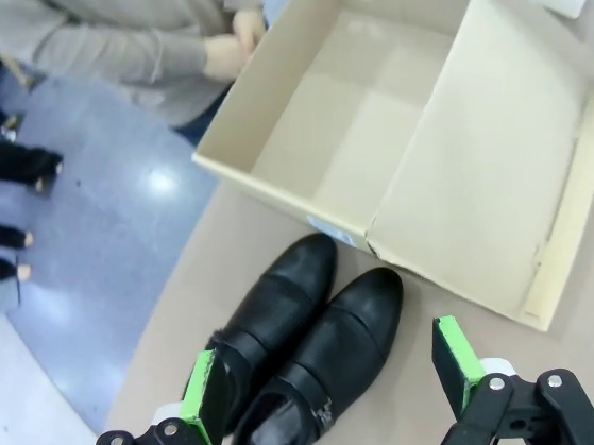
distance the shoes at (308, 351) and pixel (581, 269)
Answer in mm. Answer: approximately 325 mm
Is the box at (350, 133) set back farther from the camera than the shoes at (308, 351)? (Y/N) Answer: Y
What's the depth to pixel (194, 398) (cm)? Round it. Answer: approximately 10 cm
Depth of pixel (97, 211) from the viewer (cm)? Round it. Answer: approximately 178 cm
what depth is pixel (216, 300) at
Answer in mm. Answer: approximately 489 mm
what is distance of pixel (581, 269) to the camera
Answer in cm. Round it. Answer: approximately 35 cm
